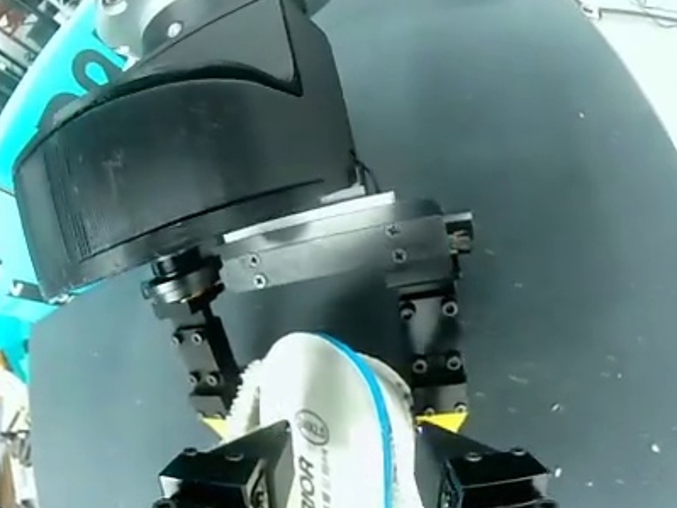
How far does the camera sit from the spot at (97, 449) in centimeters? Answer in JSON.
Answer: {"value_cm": 22.5}
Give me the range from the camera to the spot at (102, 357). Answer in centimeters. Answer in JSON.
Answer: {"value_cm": 25.1}
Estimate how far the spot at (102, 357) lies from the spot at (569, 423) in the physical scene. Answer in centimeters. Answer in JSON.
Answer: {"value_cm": 33.3}
